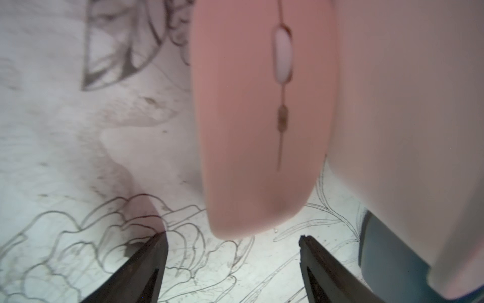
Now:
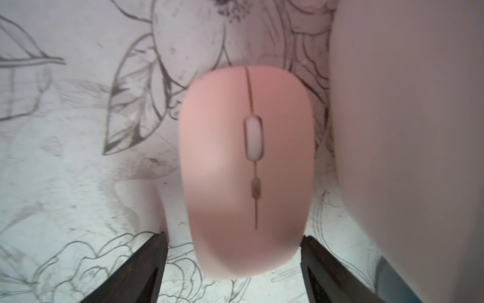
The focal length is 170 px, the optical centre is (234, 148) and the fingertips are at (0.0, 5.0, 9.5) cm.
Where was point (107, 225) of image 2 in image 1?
[91, 187]
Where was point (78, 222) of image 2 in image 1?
[52, 185]
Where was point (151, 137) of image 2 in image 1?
[147, 69]
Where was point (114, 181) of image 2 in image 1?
[99, 128]
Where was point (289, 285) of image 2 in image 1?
[289, 243]
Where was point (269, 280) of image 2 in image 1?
[271, 240]
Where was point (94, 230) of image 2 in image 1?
[75, 195]
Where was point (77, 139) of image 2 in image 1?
[43, 65]
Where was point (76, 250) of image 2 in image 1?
[50, 223]
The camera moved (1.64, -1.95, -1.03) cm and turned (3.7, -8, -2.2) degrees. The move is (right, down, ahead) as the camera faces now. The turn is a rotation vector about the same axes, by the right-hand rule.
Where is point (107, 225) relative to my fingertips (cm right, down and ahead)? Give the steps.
Match in image 1: (91, 187)
Lens distortion: small, but non-square pixels can throw off triangulation
Estimated depth ~ 9.0 cm
Right of the camera ~ -6.8 cm
Down from the camera ~ 3.8 cm
Offset = (right, down, depth) - fingertips = (-6.8, 3.8, 9.0) - (0.0, 5.0, 9.5) = (-6.8, -1.2, -0.5) cm
Between the fingers? no
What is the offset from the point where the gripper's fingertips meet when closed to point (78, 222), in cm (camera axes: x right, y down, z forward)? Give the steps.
Match in image 1: (52, 185)
Lens distortion: small, but non-square pixels can throw off triangulation
Estimated depth ~ 8.7 cm
Right of the camera ~ -8.0 cm
Down from the camera ~ 3.6 cm
Offset = (right, down, depth) - fingertips = (-8.0, 3.6, 8.7) - (0.0, 5.0, 9.5) = (-8.0, -1.4, -0.8) cm
Between the fingers? no
